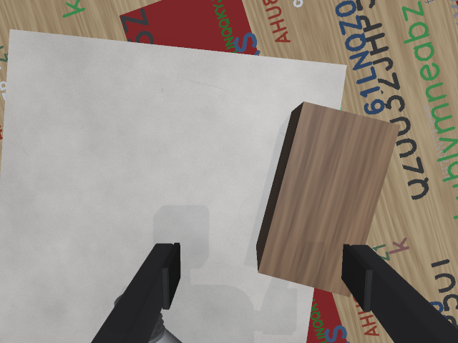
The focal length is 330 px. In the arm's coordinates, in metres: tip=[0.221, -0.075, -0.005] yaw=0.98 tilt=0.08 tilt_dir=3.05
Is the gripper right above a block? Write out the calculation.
Block: at (323, 194)
Going straight down, the gripper lands at: (256, 213)
Error right in the image ~ 0.033 m
Error up in the image ~ 0.020 m
Image right, in the arm's axes = (cos(yaw), sin(yaw)) = (cos(0.98), sin(0.98)) = (0.557, 0.830)
Image up, in the arm's axes = (-sin(yaw), cos(yaw)) = (-0.830, 0.557)
Move = error right * image right + error up * image up = 0.033 * (0.557, 0.830) + 0.020 * (-0.830, 0.557) = (0.002, 0.039) m
Goal = tip + move = (0.221, -0.075) + (0.002, 0.039) = (0.223, -0.036) m
Distance to move = sqrt(0.002**2 + 0.039**2) = 0.039 m
Lined up (within 0.02 m)? 0.039 >= 0.02, so no
